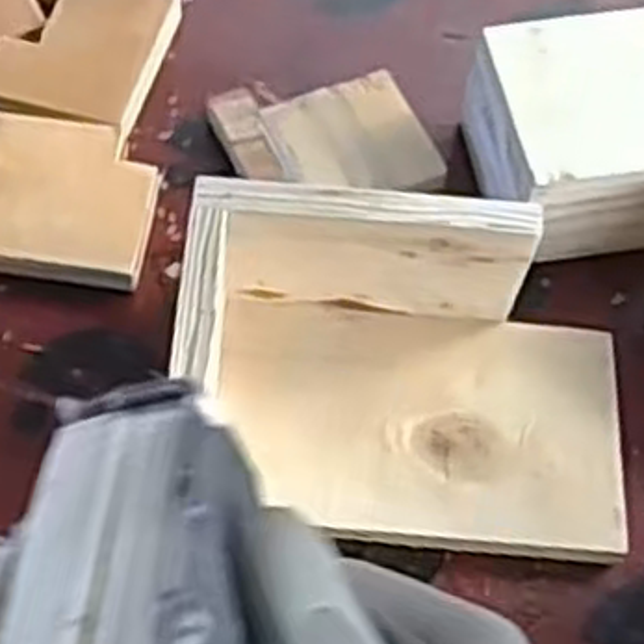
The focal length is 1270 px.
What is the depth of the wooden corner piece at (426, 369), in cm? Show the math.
Edges: (170, 369), (615, 369)
Physical size ≈ 18.4 cm
Size in the image = 615 − 170 = 445 px
Distance from the camera = focal length × physical size / size in the image = 1270 × 18.4 / 445 = 52.5 cm
